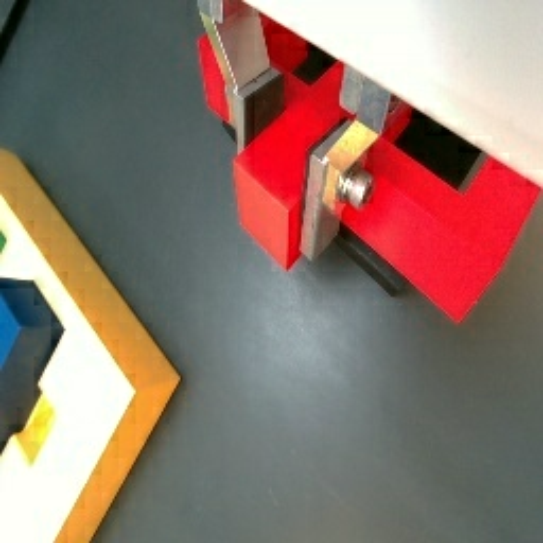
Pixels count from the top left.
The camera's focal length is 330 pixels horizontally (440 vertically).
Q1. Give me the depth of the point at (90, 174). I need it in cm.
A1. ~28.3 centimetres.

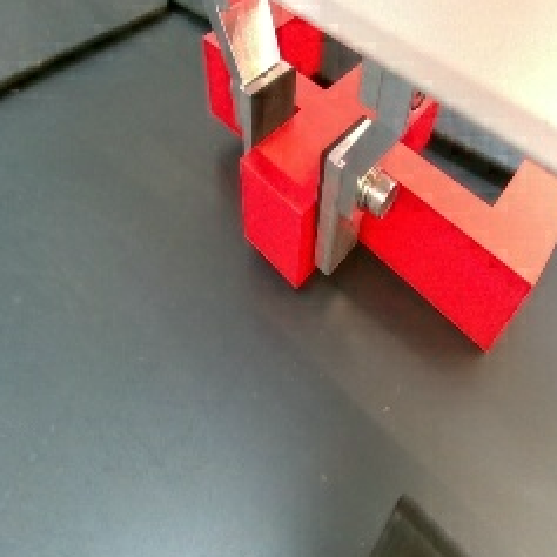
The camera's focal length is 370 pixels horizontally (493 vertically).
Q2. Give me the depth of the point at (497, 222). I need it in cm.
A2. ~13.2 centimetres.

